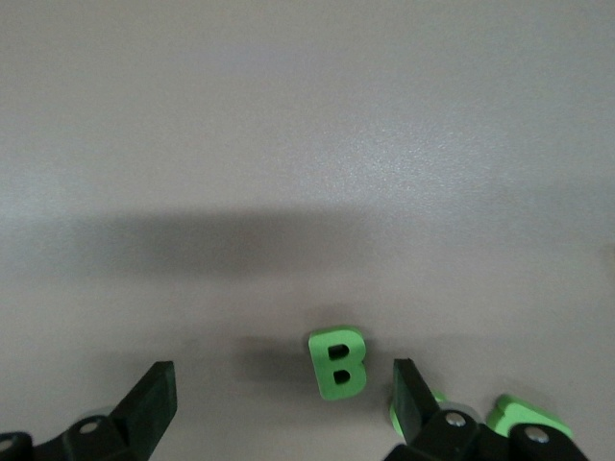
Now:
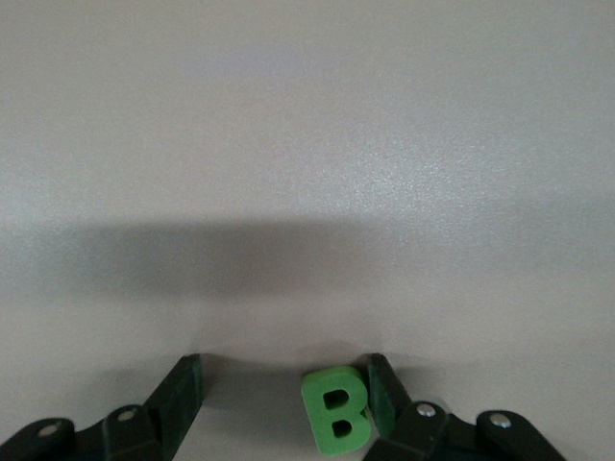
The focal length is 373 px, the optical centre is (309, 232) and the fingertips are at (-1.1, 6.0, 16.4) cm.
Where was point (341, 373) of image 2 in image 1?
[343, 330]
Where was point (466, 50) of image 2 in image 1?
[446, 47]
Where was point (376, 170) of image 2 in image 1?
[367, 155]
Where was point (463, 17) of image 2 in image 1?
[443, 18]
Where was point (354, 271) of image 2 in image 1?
[348, 243]
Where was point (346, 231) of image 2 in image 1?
[341, 209]
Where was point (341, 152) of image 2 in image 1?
[336, 139]
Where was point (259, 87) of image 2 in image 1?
[263, 83]
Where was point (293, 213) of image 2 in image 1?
[295, 194]
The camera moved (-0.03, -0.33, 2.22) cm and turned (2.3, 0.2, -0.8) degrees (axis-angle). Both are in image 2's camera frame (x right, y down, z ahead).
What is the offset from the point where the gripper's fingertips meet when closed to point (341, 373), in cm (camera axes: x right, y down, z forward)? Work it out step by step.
Match in image 1: (343, 330)
Lens distortion: small
Corrected for the turn = (343, 330) rotated by (-2.3, -0.2, 0.8) degrees = (341, 347)
Shift in y = 347 − 373 = -26 px
Pixels from centre = 347 − 232 = 115 px
Depth = (focal length × move down − pixels from centre × move ahead) ÷ shift = (373 × (-0.33) − 115 × 2.22) ÷ (-26) = (-123.09 − 255.3) ÷ (-26) = -378.39 ÷ (-26) = 14.6 cm
Right of the camera = (x − centre x) × depth ÷ focal length = (341 − 309) × 14.6 ÷ 373 = 1.3 cm
Down from the camera = (y − centre y) × depth ÷ focal length = (373 − 232) × 14.6 ÷ 373 = 5.5 cm
From the fingertips = (right, down, depth) − fingertips = (1.3, 5.5, 14.6) − (-1.1, 6.0, 16.4) = (2.4, -0.5, -1.8) cm
Is that point where the fingertips would close? maybe
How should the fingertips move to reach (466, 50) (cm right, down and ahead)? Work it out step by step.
Match in image 1: (446, 47)
Lens distortion: small
Corrected for the turn = (446, 47) rotated by (-2.3, -0.2, 0.8) degrees = (444, 67)
Shift in x = 444 − 466 = -22 px
Pixels from centre = 444 − 309 = 135 px
Depth = (focal length × move right − pixels from centre × move ahead) ÷ shift = (373 × (-0.03) − 135 × 2.22) ÷ (-22) = (-11.19 − 299.7) ÷ (-22) = -310.89 ÷ (-22) = 14.1 cm
Right of the camera = (x − centre x) × depth ÷ focal length = (466 − 309) × 14.1 ÷ 373 = 5.9 cm
Down from the camera = (y − centre y) × depth ÷ focal length = (50 − 232) × 14.1 ÷ 373 = -6.9 cm
From the fingertips = (right, down, depth) − fingertips = (5.9, -6.9, 14.1) − (-1.1, 6.0, 16.4) = (7.0, -12.9, -2.3) cm
Is that point where the fingertips would close? no
